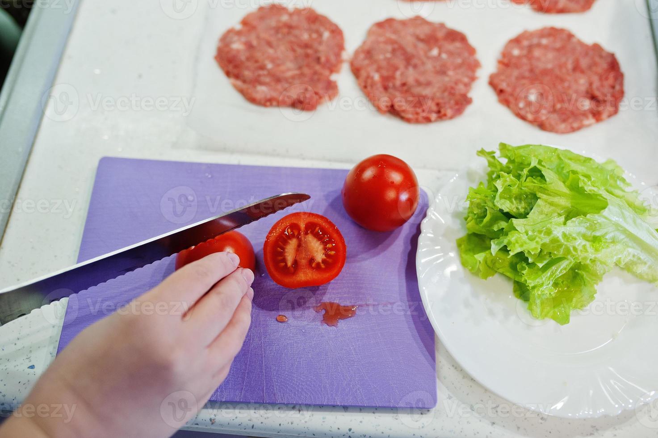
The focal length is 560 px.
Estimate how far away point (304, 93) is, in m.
0.54
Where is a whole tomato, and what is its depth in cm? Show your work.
Pixel: (381, 193)
Opposite edges: (349, 215), (412, 170)
Apparent span = sqrt((412 - 349)**2 + (215 - 170)**2) = 77 px
Real span ~ 5.9 cm
Depth = focal length * real span / apparent span = 560 * 5.9 / 77 = 42.9 cm
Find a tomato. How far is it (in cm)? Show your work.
Pixel: (304, 250)
Opposite edges: (263, 256), (345, 245)
Apparent span = sqrt((345 - 263)**2 + (256 - 245)**2) = 83 px
Real span ~ 6.1 cm
Depth = focal length * real span / apparent span = 560 * 6.1 / 83 = 41.2 cm
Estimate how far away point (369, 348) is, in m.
0.42
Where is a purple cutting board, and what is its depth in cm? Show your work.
Pixel: (271, 345)
Opposite edges: (92, 192), (434, 366)
Apparent span = sqrt((434 - 92)**2 + (366 - 192)**2) = 384 px
Real span ~ 29.6 cm
Depth = focal length * real span / apparent span = 560 * 29.6 / 384 = 43.2 cm
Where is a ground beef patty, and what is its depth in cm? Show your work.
Pixel: (557, 80)
Opposite edges: (498, 67), (623, 94)
Apparent span = sqrt((623 - 498)**2 + (94 - 67)**2) = 128 px
Real span ~ 12.7 cm
Depth = focal length * real span / apparent span = 560 * 12.7 / 128 = 55.6 cm
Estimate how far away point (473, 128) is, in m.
0.54
